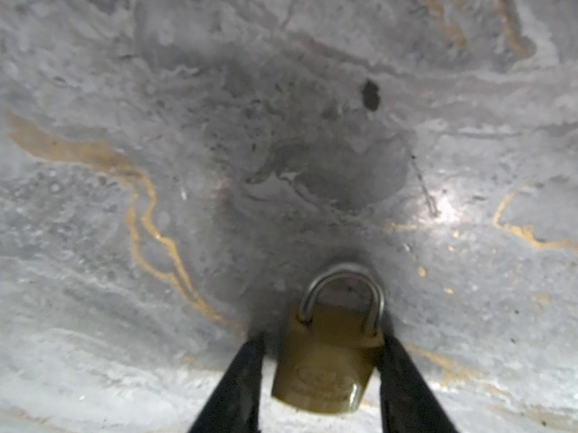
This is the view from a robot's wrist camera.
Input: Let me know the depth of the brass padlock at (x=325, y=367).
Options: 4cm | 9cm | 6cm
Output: 9cm
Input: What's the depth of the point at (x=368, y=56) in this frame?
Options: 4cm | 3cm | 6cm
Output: 6cm
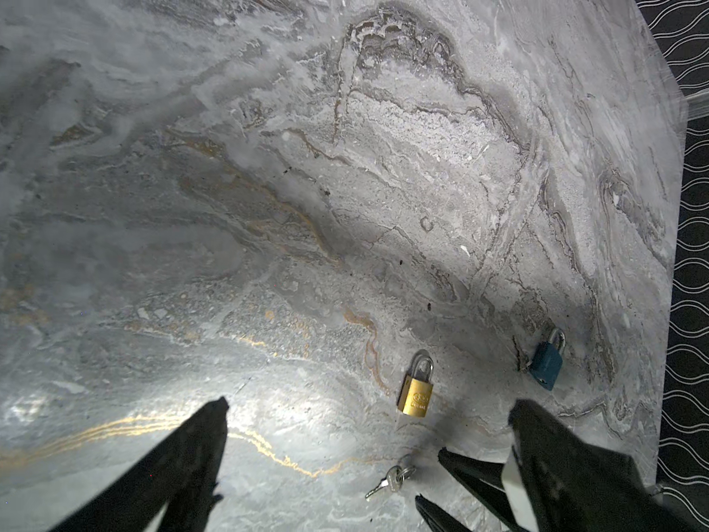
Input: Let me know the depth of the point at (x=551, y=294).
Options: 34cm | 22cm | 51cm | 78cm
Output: 34cm
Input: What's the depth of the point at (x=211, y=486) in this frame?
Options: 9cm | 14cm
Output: 9cm
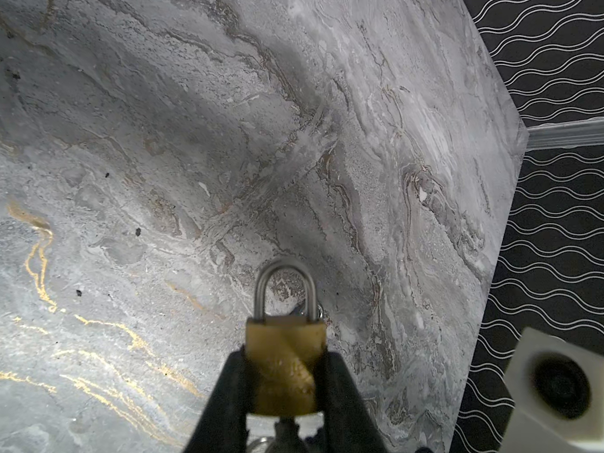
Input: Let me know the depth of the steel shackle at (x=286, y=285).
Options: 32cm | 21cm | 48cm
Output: 32cm
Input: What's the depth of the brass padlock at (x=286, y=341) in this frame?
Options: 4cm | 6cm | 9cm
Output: 9cm
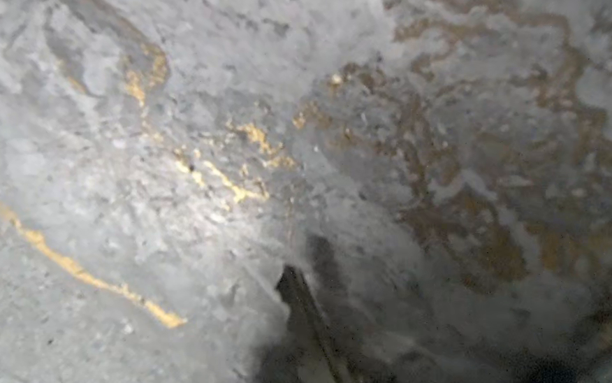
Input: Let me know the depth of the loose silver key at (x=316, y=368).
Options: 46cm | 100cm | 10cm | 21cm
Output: 10cm
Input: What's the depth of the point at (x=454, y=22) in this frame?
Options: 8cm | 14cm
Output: 8cm
